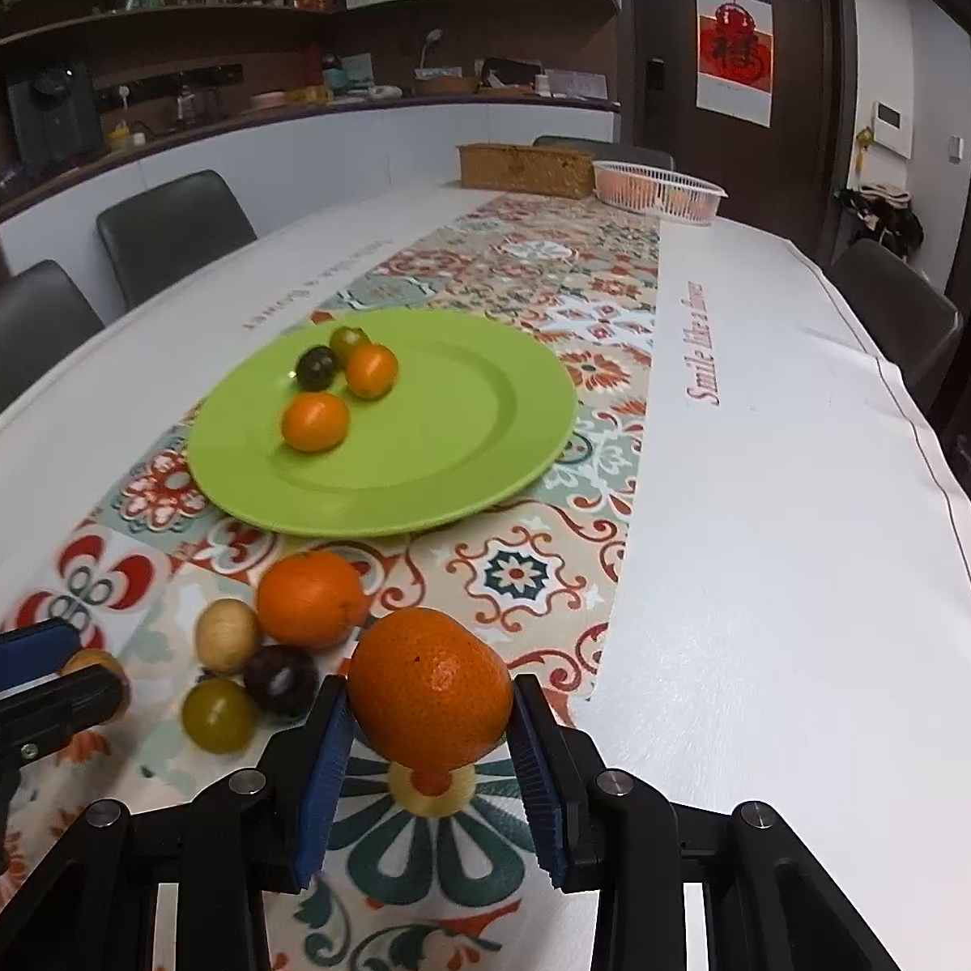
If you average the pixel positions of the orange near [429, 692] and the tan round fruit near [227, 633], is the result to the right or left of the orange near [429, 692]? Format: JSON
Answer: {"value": "left"}
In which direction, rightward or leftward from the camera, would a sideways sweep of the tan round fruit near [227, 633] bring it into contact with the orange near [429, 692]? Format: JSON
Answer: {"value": "rightward"}
